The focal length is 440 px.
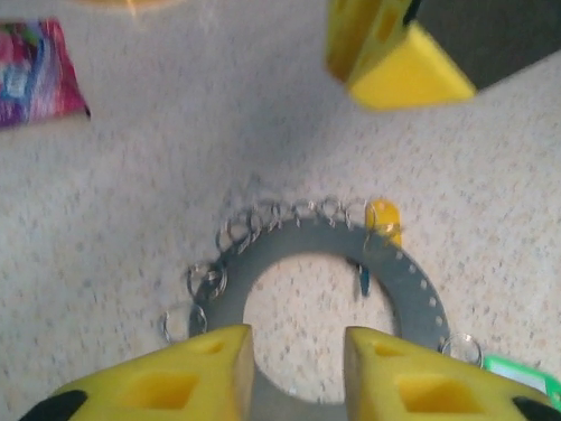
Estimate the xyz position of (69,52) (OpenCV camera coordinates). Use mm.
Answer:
(-190, -143, 390)

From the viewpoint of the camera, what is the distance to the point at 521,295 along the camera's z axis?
0.868 feet

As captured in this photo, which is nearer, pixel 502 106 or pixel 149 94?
pixel 149 94

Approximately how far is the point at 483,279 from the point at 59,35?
1.308 ft

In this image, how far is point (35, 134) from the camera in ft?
1.044

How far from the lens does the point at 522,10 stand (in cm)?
12.0

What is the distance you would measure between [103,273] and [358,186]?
0.177m

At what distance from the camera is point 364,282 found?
260mm

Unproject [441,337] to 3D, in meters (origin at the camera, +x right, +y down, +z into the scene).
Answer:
(0.089, 0.070, 0.240)

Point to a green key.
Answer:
(558, 394)

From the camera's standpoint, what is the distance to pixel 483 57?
0.418ft

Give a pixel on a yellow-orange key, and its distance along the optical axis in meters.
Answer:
(382, 218), 0.293 meters

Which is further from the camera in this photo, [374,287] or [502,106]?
[502,106]

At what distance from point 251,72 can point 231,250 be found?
0.195 metres

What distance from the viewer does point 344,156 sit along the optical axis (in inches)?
13.09

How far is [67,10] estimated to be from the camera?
43.5cm

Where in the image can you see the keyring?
(415, 297)

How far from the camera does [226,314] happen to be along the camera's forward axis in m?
0.243

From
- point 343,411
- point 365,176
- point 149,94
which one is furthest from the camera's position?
point 149,94

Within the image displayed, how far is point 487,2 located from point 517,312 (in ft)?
0.661
